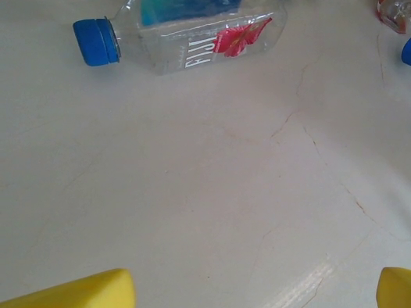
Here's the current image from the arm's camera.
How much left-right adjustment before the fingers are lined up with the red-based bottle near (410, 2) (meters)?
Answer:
Something like 0.166 meters right.
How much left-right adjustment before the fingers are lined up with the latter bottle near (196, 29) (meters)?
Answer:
Something like 0.042 meters left.
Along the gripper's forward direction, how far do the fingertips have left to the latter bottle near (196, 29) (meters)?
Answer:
Approximately 0.174 meters.
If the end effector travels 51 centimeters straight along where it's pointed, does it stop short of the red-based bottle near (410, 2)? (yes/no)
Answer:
no
